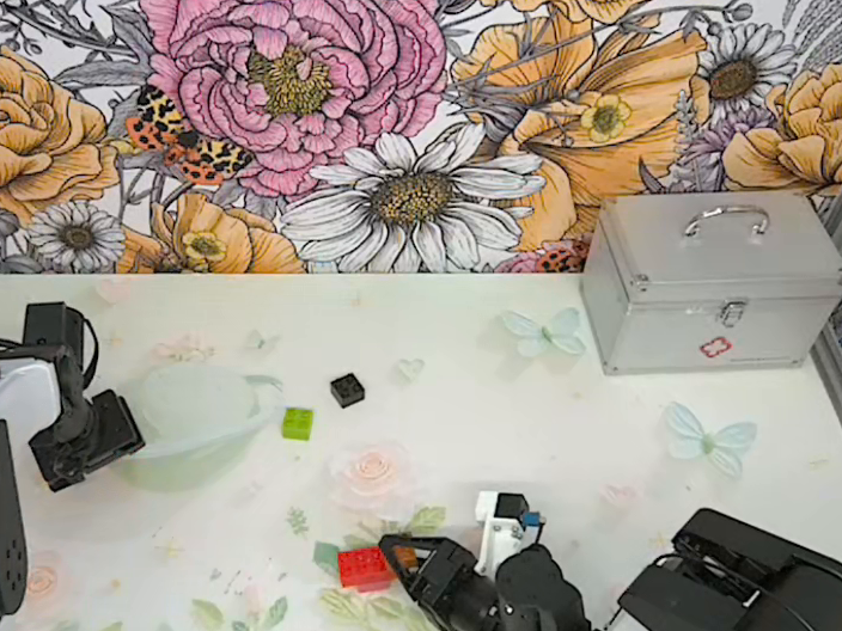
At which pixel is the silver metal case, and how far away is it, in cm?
(709, 282), 106.3 cm
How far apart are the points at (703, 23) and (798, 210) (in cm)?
27.4
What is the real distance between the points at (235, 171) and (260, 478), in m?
0.386
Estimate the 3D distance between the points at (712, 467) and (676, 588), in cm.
53.5
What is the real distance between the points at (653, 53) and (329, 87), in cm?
36.6
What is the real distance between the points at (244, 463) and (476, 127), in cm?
48.6
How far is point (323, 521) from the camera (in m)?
1.008
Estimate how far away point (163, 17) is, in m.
0.980
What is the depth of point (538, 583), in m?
0.756
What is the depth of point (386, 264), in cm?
127.3
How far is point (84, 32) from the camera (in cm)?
99.6
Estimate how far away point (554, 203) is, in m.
1.178
